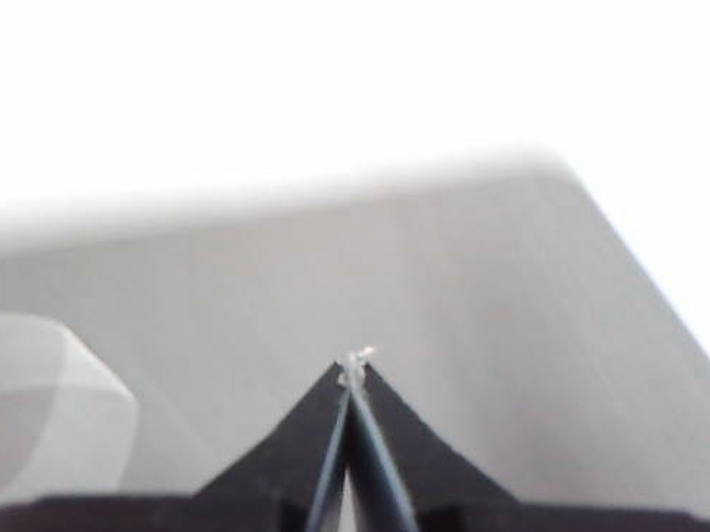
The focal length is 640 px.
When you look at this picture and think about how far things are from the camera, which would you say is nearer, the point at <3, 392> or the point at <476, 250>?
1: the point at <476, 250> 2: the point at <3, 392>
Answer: 2
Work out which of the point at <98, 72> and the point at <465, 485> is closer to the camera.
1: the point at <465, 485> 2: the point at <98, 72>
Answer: 1
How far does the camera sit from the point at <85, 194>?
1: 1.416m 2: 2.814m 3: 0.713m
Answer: 3
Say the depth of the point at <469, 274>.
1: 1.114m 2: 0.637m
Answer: 2
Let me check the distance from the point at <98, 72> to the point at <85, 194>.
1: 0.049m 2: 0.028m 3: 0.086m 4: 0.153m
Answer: 4
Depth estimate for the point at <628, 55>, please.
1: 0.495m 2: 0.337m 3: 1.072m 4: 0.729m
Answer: 4
